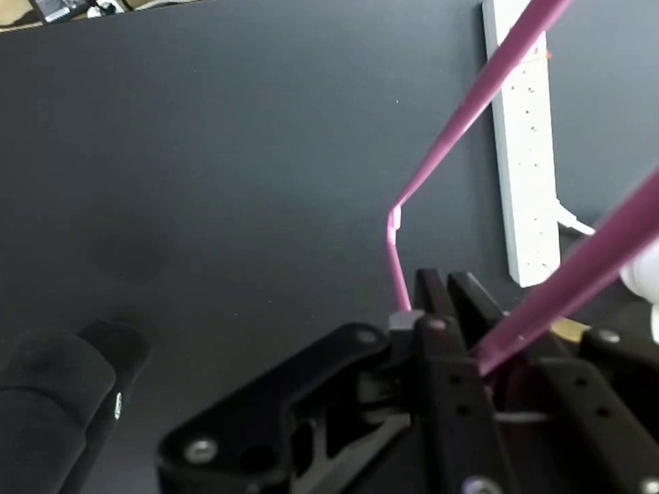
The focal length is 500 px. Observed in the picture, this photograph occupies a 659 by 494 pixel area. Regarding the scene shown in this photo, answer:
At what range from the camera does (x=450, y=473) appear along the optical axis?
0.232 feet

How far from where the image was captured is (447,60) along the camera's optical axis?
1.773 ft

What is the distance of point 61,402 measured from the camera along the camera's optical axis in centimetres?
35.8

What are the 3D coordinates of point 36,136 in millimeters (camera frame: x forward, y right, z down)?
(552, -308, -116)

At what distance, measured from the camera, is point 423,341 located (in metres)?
0.12

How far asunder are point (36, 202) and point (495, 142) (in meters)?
0.52

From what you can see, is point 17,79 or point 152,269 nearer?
point 17,79

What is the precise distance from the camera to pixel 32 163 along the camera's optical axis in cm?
56.1

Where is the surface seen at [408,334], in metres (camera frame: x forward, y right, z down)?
(0.130, 0.021, 0.023)

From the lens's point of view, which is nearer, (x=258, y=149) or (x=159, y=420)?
(x=258, y=149)

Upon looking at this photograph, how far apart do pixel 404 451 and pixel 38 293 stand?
635 millimetres

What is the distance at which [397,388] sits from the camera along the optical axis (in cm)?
12.2

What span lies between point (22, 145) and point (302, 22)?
32.3 cm

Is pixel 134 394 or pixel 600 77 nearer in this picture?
pixel 600 77

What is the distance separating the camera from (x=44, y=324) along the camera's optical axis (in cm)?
62.7

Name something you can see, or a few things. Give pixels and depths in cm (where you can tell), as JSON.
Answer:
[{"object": "tabletop", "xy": [191, 171], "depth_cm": 57.2}, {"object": "hanger rod", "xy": [609, 243]}]

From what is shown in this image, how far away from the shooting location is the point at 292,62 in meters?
0.54

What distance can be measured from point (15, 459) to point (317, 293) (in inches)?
14.48
